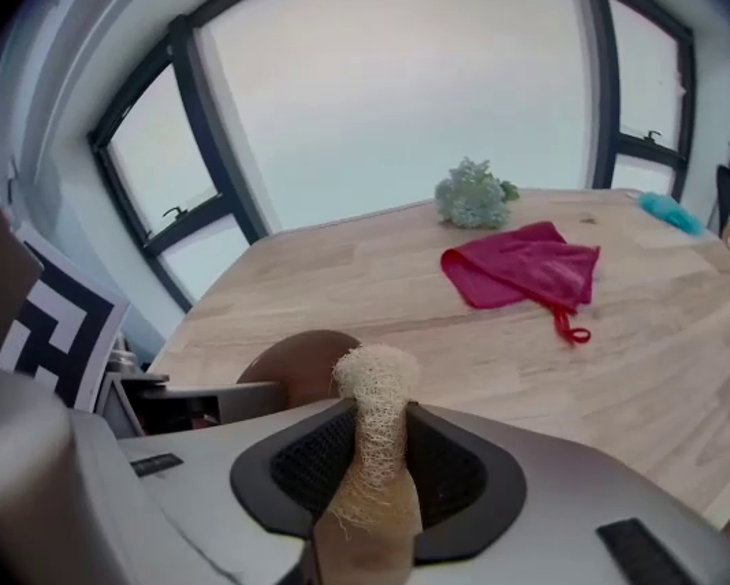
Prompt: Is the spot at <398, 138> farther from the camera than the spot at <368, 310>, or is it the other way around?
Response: the spot at <398, 138>

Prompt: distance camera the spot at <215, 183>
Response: 71.4cm

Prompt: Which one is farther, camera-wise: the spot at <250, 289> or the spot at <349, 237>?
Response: the spot at <349, 237>

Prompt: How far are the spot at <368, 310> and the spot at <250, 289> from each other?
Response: 25.1cm

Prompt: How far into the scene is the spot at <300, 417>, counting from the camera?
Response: 8.0cm

